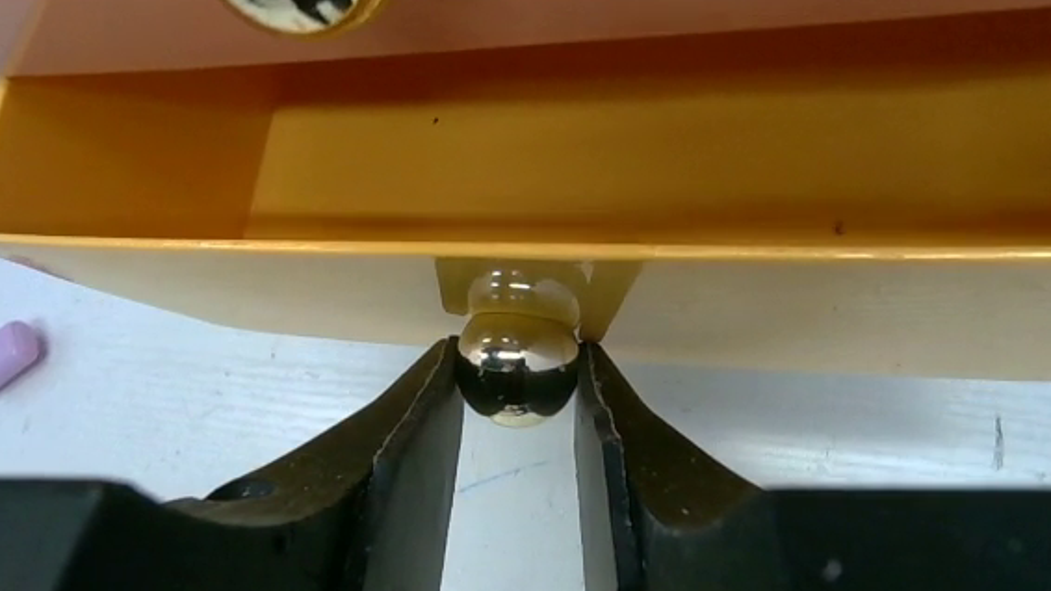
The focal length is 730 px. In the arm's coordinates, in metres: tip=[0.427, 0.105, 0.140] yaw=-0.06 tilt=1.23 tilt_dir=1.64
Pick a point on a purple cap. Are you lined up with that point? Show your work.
Purple cap: at (2, 357)
Spot straight below the gripper: (519, 361)
Gap right in the picture: about -0.309 m
Gap up in the picture: about 0.040 m
Picture right, in the arm's axes = (cos(yaw), sin(yaw)) = (cos(-0.06), sin(-0.06)) = (0.998, -0.060)
Picture up, in the arm's axes = (-sin(yaw), cos(yaw)) = (0.060, 0.998)
Move = gap right * picture right + gap up * picture up = -0.309 * (0.998, -0.060) + 0.040 * (0.060, 0.998) = (-0.306, 0.058) m
Goal = tip + move = (0.427, 0.105) + (-0.306, 0.058) = (0.121, 0.163) m
Length of the move = sqrt((-0.306)^2 + 0.058^2) = 0.311 m
Lined up (within 0.02 m)? 0.311 >= 0.02, so no
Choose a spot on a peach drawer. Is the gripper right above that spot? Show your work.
Peach drawer: at (886, 196)
Spot straight below the gripper: (519, 361)
Gap right in the picture: about 0.075 m
Gap up in the picture: about 0.037 m
Picture right, in the arm's axes = (cos(yaw), sin(yaw)) = (cos(-0.06), sin(-0.06)) = (0.998, -0.060)
Picture up, in the arm's axes = (-sin(yaw), cos(yaw)) = (0.060, 0.998)
Move = gap right * picture right + gap up * picture up = 0.075 * (0.998, -0.060) + 0.037 * (0.060, 0.998) = (0.077, 0.032) m
Goal = tip + move = (0.427, 0.105) + (0.077, 0.032) = (0.504, 0.137) m
Length of the move = sqrt(0.077^2 + 0.032^2) = 0.083 m
Lined up (within 0.02 m)? 0.083 >= 0.02, so no
